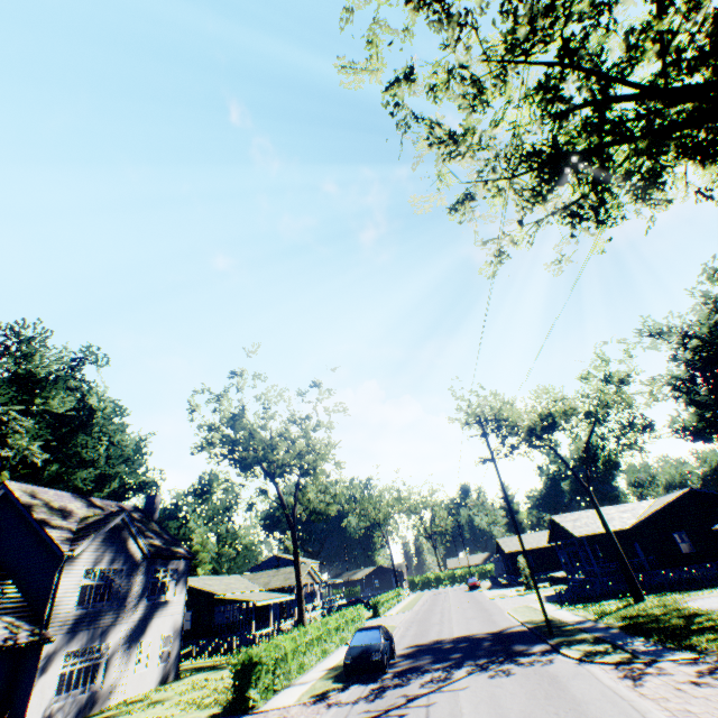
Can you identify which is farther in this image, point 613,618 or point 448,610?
point 448,610

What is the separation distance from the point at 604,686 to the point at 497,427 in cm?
2695

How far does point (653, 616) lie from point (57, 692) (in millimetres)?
29489

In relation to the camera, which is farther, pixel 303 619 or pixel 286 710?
pixel 303 619

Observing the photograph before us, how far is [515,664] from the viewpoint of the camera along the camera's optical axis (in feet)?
47.6

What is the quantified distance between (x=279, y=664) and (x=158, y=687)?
34.7ft

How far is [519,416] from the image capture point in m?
32.7

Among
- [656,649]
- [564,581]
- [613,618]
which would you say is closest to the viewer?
[656,649]

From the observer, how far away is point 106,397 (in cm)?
5025

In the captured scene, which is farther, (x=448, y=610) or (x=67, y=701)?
(x=448, y=610)

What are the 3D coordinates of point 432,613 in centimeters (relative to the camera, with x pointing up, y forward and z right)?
(-2553, 3606, 738)

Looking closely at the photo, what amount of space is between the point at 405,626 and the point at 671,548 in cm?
2354

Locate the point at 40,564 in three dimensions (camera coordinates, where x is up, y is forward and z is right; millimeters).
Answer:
(-10447, 18219, -16141)

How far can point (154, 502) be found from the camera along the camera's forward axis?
29.7 meters

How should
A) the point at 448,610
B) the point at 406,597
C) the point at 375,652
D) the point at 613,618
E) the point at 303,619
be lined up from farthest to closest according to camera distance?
the point at 406,597
the point at 448,610
the point at 303,619
the point at 613,618
the point at 375,652

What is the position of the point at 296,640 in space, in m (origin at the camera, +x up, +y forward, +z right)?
(-14.49, 18.52, -3.21)

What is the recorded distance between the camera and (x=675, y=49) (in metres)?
8.73

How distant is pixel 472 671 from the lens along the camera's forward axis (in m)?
14.5

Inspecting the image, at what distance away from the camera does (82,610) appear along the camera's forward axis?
18.3 metres

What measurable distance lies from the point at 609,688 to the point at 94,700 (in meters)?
23.0

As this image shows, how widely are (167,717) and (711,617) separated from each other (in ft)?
80.2

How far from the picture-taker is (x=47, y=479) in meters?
46.4

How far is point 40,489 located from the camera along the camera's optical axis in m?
22.3
